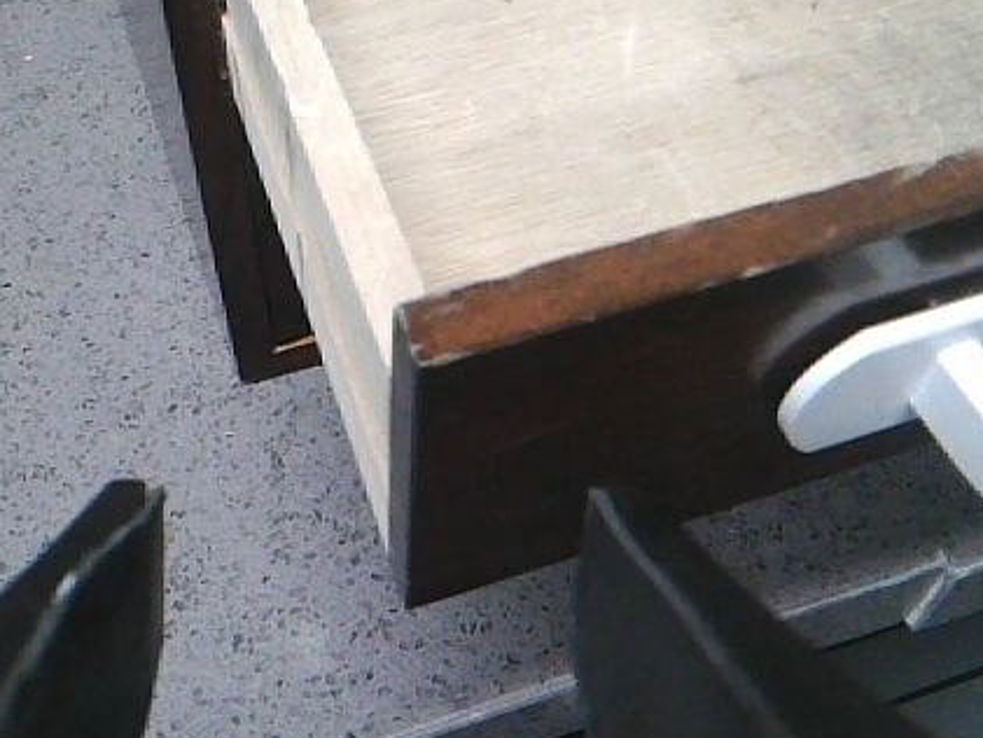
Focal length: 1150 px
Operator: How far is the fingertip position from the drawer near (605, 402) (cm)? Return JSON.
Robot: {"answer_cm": 5.1}
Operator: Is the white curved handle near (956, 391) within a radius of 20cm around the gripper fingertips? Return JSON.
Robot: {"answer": true}
